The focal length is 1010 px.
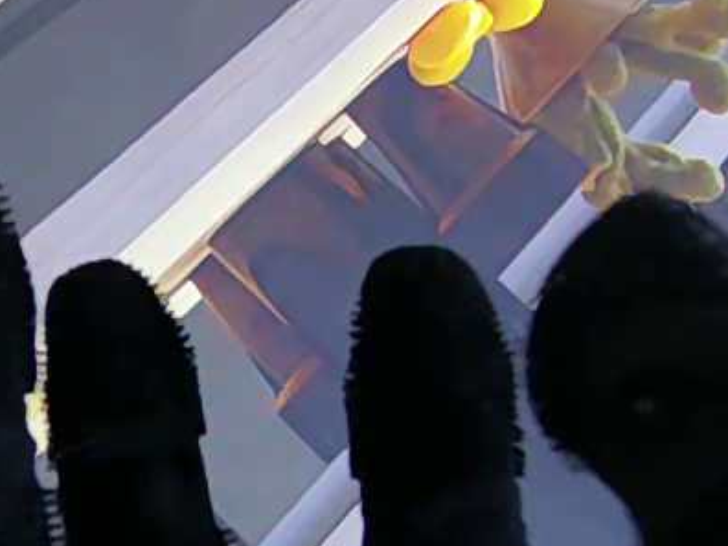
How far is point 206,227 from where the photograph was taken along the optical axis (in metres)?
0.426

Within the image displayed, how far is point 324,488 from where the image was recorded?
0.408 m

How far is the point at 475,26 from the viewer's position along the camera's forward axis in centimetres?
51.3

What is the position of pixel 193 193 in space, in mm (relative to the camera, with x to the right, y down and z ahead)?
(-74, -34, 428)

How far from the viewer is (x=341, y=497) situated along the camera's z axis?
1.343ft

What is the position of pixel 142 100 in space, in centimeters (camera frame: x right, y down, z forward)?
(-9.7, -7.5, 43.4)

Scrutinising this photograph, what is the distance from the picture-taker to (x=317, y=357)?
426mm

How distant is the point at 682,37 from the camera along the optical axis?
22.03 inches

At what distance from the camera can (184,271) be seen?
0.416m

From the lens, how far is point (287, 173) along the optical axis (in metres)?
0.449

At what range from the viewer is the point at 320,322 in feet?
1.417
